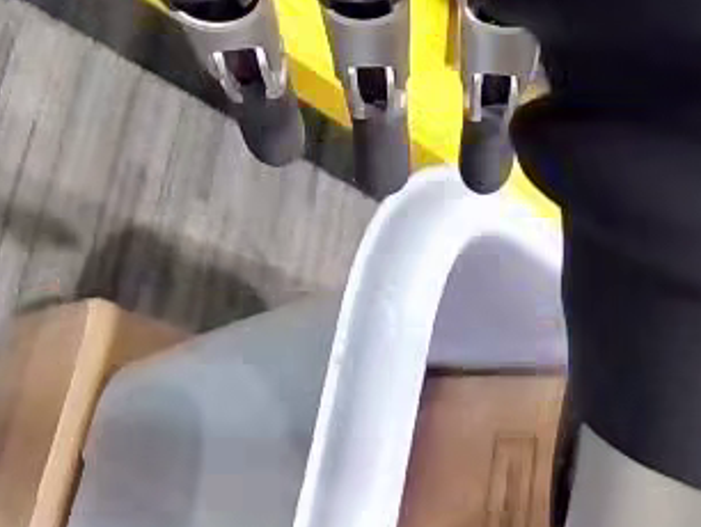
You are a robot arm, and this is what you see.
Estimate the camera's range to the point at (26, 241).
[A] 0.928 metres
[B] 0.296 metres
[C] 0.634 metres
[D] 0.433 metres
[C]
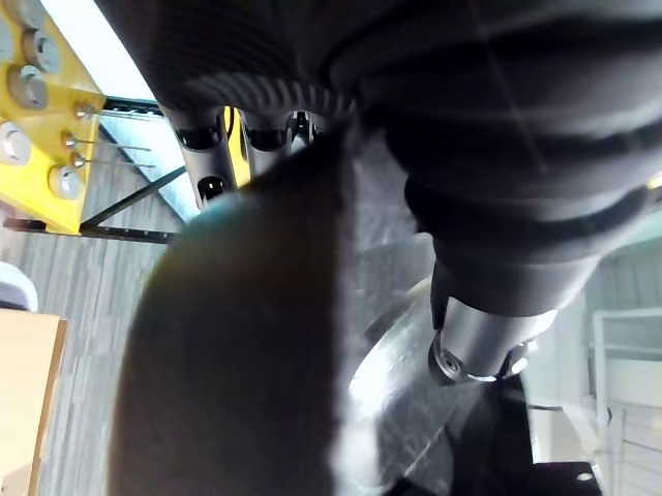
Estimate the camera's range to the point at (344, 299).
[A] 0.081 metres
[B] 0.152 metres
[A]
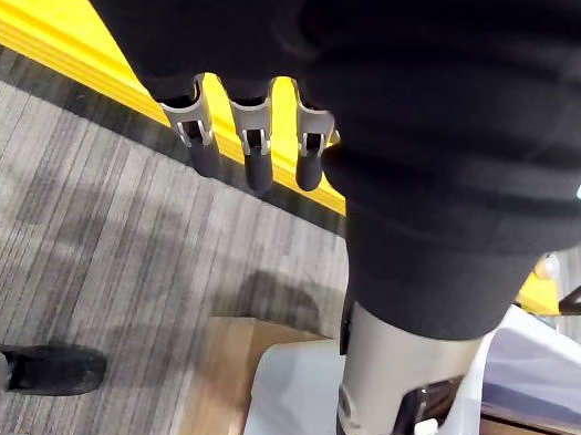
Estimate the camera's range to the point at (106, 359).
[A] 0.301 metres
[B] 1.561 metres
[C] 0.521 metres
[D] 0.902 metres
[C]
